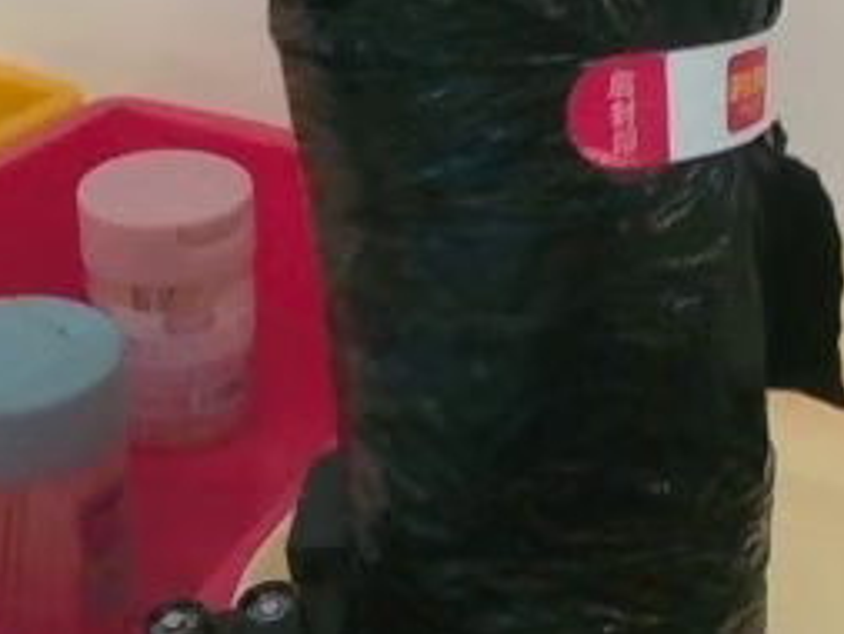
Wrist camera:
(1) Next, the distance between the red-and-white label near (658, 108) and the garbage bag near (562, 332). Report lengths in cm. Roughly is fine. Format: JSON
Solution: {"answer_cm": 2}
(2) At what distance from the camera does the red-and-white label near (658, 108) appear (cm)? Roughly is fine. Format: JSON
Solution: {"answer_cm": 12}
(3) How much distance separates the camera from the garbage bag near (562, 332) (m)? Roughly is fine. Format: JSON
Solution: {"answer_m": 0.12}
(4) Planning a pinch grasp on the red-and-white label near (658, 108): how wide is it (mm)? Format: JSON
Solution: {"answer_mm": 10}
